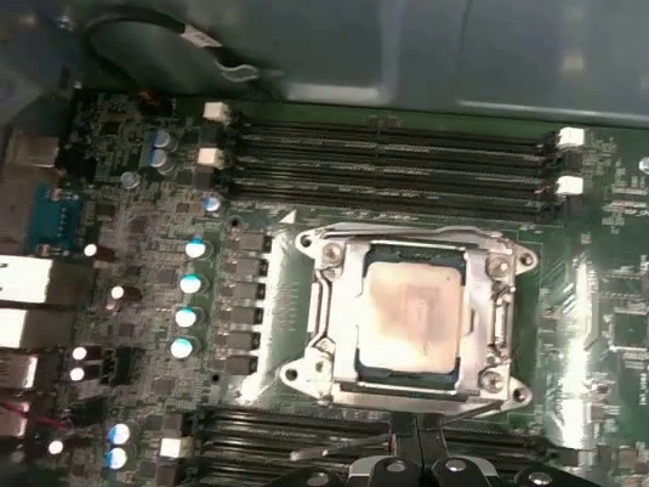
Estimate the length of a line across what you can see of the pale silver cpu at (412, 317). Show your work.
True size: about 8.3 cm
Edges: (310, 312), (513, 323)
Size in the image = sqrt((513 - 310)^2 + (323 - 312)^2) = 203 px
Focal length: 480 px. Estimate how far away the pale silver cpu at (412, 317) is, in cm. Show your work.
Distance from the camera = focal length * true size / size in the image = 480 * 8.3 / 203 = 19.6 cm
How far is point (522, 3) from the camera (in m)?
0.142
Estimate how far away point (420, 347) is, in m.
0.192
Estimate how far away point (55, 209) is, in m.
0.201
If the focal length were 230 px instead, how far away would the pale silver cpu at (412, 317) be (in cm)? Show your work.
Distance from the camera = focal length * true size / size in the image = 230 * 8.3 / 203 = 9.4 cm
